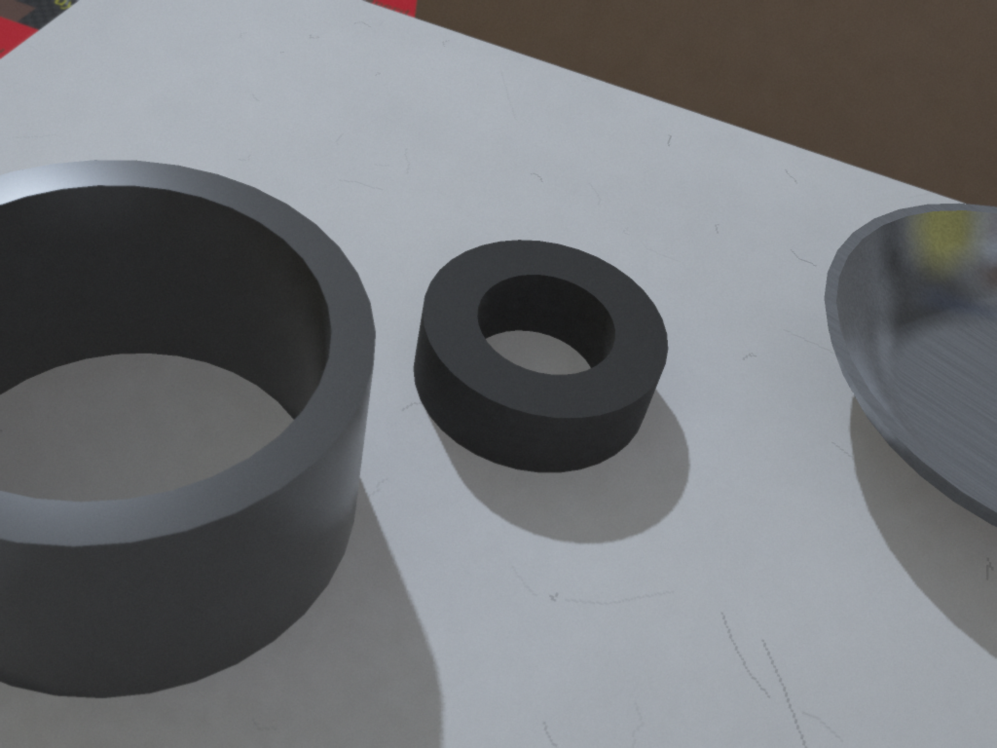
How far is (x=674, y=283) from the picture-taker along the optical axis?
0.303 meters

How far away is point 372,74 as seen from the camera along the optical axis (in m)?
0.346

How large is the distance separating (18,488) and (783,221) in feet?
0.715

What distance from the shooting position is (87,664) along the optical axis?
191 mm

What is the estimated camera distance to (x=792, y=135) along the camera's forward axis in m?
0.698

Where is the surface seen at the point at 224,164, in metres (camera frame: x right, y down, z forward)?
(-0.074, -0.057, 0.306)

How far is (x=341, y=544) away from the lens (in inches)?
8.73

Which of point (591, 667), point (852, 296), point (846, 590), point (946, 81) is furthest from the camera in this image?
point (946, 81)

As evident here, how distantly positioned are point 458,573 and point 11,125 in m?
0.177

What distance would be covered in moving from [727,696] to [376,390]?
4.01 inches

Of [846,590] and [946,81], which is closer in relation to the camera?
[846,590]

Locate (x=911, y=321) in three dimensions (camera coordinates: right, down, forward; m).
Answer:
(0.110, -0.014, 0.300)

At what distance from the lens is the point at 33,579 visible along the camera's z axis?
0.172 meters

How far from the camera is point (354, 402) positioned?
193mm

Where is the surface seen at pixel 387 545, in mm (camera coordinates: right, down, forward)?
(-23, 35, 232)

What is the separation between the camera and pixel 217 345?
25.2cm

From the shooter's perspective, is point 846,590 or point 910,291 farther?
point 910,291

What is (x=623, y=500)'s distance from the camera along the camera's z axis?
0.821ft

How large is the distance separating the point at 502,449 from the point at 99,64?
0.176 meters

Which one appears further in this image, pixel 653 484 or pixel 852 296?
pixel 852 296

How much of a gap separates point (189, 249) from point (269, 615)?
0.078 m

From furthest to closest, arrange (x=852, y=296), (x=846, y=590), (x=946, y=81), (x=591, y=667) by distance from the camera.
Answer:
(x=946, y=81) → (x=852, y=296) → (x=846, y=590) → (x=591, y=667)

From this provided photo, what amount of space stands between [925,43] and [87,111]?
0.491m
